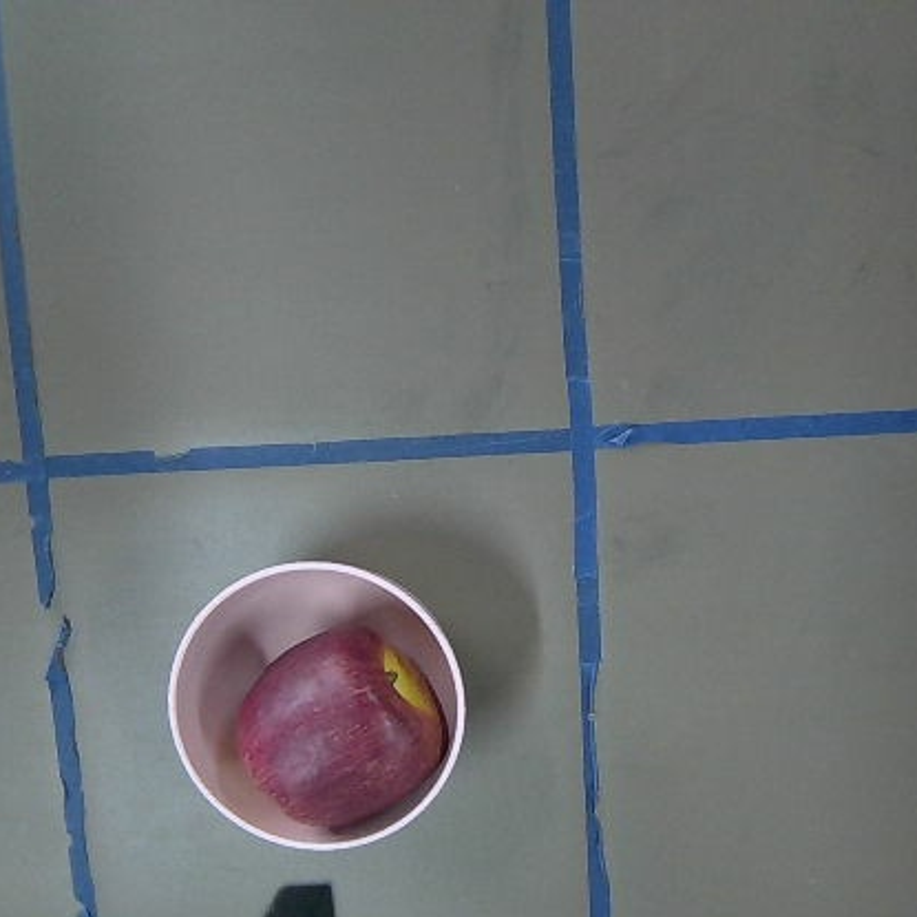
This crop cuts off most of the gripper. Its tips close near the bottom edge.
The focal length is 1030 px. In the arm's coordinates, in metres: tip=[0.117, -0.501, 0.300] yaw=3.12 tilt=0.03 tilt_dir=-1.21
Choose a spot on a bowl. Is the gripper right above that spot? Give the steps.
Bowl: pixel (279, 606)
Where the gripper would land: (607, 613)
Error right in the picture ≈ -0.144 m
Error up in the picture ≈ 0.009 m
Picture right, in the arm's axes = (cos(yaw), sin(yaw)) = (cos(3.12), sin(3.12)) = (-1.000, 0.022)
Picture up, in the arm's axes = (-sin(yaw), cos(yaw)) = (-0.022, -1.000)
Move = error right × picture right + error up × picture up = -0.144 × (-1.000, 0.022) + 0.009 × (-0.022, -1.000) = (0.144, -0.012) m
Goal = tip + move = (0.117, -0.501) + (0.144, -0.012) = (0.261, -0.513) m
Length of the move = √(0.144² + (-0.012)²) = 0.144 m
Lined up (within 0.02 m)? 0.144 ≥ 0.02, so no
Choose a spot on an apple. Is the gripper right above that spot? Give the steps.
Apple: pixel (343, 730)
Where the gripper would land: (607, 613)
Error right in the picture ≈ -0.104 m
Error up in the picture ≈ -0.033 m
Picture right, in the arm's axes = (cos(yaw), sin(yaw)) = (cos(3.12), sin(3.12)) = (-1.000, 0.022)
Picture up, in the arm's axes = (-sin(yaw), cos(yaw)) = (-0.022, -1.000)
Move = error right × picture right + error up × picture up = -0.104 × (-1.000, 0.022) + (-0.033) × (-0.022, -1.000) = (0.105, 0.031) m
Goal = tip + move = (0.117, -0.501) + (0.105, 0.031) = (0.222, -0.470) m
Length of the move = √(0.105² + 0.031²) = 0.109 m
Lined up (within 0.02 m)? 0.109 ≥ 0.02, so no
